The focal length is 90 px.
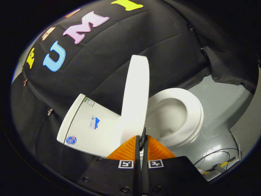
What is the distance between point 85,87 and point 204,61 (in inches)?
47.67

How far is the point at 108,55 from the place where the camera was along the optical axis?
1.963ft

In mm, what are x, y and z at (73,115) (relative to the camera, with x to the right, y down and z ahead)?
(-291, 98, 380)

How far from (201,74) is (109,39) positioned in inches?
37.12

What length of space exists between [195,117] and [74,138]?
50.6 cm

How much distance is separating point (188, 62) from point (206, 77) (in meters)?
0.321

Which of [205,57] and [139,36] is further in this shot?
[205,57]

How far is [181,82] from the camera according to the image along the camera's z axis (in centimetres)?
76.9

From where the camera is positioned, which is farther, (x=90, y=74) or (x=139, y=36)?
(x=90, y=74)

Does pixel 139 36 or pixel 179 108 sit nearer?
pixel 179 108

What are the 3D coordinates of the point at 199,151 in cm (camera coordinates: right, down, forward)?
(47.8, 44.6, 37.8)

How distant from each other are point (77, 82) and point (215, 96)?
125.2 centimetres

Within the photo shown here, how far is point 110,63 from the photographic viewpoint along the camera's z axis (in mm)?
643

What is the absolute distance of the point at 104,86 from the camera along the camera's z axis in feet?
2.529

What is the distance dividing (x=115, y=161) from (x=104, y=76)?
0.729 m

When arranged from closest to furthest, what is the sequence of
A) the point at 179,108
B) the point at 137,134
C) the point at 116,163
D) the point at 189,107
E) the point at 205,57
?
the point at 116,163 → the point at 137,134 → the point at 189,107 → the point at 179,108 → the point at 205,57

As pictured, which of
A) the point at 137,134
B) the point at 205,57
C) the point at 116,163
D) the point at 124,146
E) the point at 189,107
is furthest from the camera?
the point at 205,57

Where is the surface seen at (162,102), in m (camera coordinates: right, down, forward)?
(0.160, 0.022, 0.423)

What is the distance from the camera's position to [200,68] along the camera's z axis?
66.1 cm

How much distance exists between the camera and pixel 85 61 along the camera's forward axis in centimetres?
60.5

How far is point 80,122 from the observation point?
38.5 centimetres

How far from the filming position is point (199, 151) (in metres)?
0.375

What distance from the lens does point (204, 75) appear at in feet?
2.246
